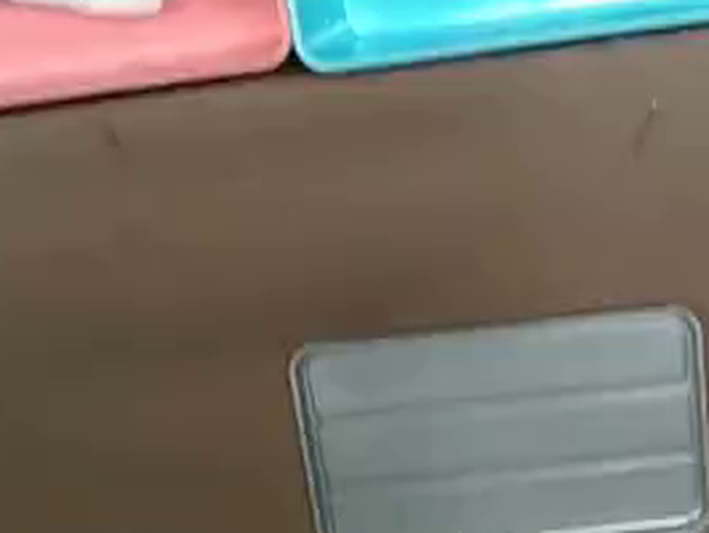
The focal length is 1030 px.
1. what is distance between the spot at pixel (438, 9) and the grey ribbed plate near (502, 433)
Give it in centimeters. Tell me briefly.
From the spot at pixel (438, 9) to the grey ribbed plate near (502, 433) it is 25 centimeters.
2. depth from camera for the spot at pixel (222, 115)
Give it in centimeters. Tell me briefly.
The estimated depth of the spot at pixel (222, 115) from the camera is 58 centimeters.
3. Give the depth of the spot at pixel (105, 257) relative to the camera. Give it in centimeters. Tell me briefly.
The distance from the camera to the spot at pixel (105, 257) is 61 centimeters.
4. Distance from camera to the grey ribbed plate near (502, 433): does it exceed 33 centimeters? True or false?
True
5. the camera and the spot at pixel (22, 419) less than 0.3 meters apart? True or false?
False
